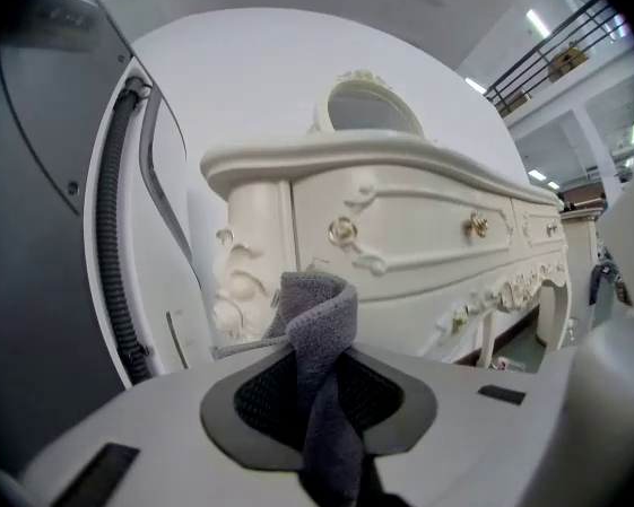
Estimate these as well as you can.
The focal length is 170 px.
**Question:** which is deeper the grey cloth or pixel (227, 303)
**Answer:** Pixel (227, 303)

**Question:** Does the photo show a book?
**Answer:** No

